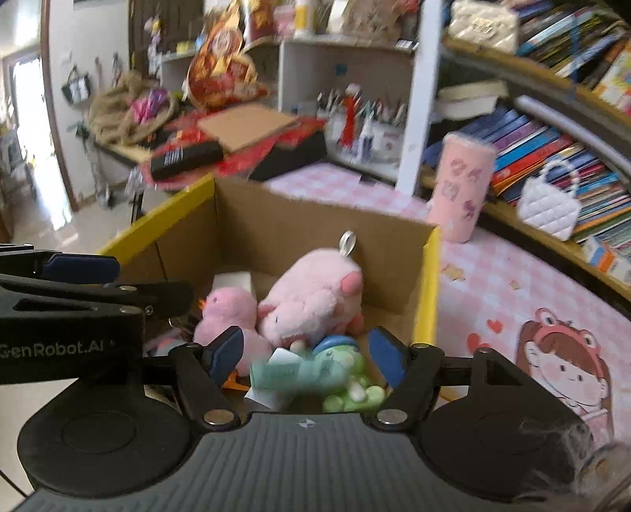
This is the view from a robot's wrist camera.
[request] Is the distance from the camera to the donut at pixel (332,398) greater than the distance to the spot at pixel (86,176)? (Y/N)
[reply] no donut visible
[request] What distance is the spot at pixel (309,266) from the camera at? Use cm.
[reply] 26.3
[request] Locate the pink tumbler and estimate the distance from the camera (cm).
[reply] (461,186), 38.6 cm
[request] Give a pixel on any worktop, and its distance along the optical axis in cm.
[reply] (497,282), 37.0 cm
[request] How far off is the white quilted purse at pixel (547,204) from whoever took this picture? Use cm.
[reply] 39.4
